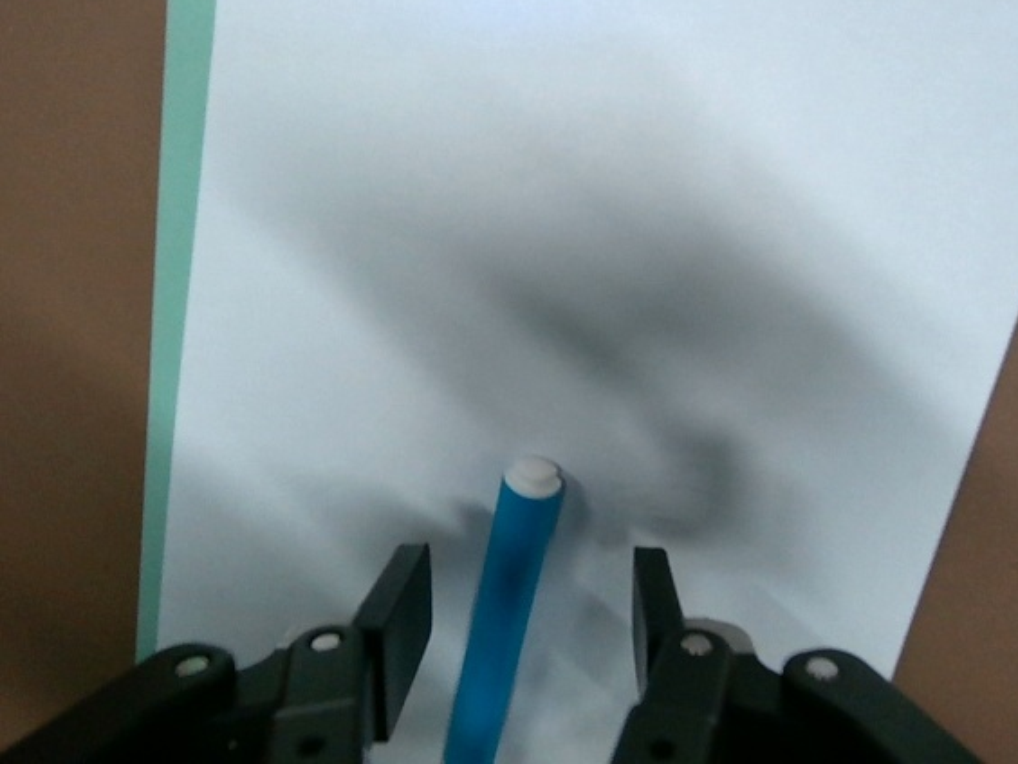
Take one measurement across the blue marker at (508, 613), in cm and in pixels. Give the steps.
Real size ≈ 1.5 cm
Endpoints: (474, 606), (527, 618)
Apparent size = √((527 - 474)² + (618 - 606)²) = 54 px
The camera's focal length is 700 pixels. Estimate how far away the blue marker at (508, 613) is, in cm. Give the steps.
Depth = focal length · real size / apparent size = 700 · 1.5 / 54 = 19.4 cm
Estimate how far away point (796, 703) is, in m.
0.105
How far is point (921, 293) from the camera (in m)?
0.171
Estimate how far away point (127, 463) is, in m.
0.203
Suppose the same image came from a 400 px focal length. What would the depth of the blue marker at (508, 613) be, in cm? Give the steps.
Depth = focal length · real size / apparent size = 400 · 1.5 / 54 = 11.1 cm
